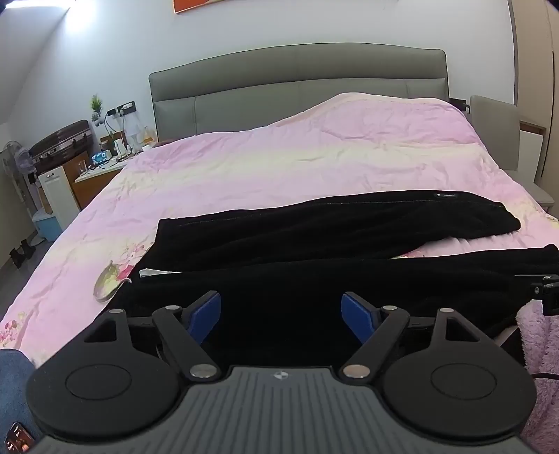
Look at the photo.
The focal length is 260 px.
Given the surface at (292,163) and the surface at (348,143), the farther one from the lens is the surface at (348,143).
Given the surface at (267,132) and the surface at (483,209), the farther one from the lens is the surface at (267,132).
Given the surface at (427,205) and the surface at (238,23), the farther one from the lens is the surface at (238,23).
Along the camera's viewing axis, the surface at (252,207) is 25 inches out.
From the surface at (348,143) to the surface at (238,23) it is 43 inches.
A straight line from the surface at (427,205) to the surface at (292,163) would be 18 inches long.
